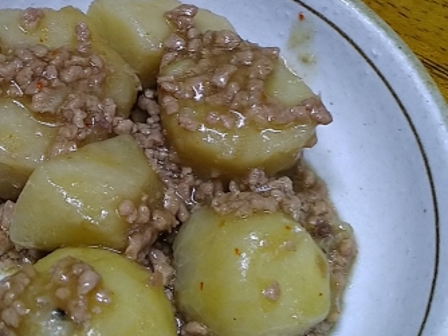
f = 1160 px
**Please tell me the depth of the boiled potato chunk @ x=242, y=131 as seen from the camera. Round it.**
About 0.31 meters from the camera.

